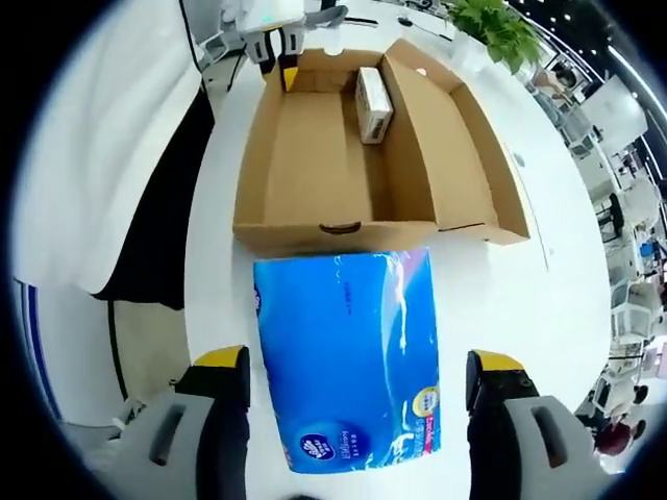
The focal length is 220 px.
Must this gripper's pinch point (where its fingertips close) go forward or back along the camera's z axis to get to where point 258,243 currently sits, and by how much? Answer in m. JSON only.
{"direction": "forward", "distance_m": 0.038}

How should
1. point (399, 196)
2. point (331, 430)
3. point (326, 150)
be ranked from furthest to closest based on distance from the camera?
1. point (326, 150)
2. point (399, 196)
3. point (331, 430)

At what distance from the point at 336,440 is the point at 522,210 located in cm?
30.5

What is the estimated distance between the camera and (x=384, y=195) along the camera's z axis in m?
0.259

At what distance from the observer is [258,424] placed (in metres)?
0.176

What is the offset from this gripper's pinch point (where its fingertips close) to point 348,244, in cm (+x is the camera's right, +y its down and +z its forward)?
(-1.3, -6.4, 5.4)

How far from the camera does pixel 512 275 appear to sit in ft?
0.894

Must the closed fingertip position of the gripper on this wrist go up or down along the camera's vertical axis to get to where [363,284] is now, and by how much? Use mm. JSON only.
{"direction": "up", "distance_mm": 40}

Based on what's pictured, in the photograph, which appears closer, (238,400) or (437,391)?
(238,400)

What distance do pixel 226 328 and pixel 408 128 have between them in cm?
28.4

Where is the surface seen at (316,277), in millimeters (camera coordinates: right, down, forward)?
(-17, 11, 106)

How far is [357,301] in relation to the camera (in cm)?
10.5

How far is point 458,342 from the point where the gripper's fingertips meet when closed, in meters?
0.169

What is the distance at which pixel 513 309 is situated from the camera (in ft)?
0.850

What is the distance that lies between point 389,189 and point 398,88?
0.432ft

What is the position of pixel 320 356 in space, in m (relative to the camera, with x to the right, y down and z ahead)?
(-0.015, 0.049, 0.098)

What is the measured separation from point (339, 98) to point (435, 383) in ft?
1.270

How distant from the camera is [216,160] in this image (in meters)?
0.241

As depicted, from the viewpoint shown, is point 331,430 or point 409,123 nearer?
point 331,430

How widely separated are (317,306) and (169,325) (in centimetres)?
112.7

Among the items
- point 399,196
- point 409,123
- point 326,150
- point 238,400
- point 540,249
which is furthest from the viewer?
point 540,249

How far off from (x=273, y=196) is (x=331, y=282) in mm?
175

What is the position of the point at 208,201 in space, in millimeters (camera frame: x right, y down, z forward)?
(-177, -66, 227)

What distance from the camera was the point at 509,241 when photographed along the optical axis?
216 mm

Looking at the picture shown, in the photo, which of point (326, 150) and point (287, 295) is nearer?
point (287, 295)

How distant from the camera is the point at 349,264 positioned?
10.9 centimetres

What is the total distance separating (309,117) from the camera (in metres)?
0.276
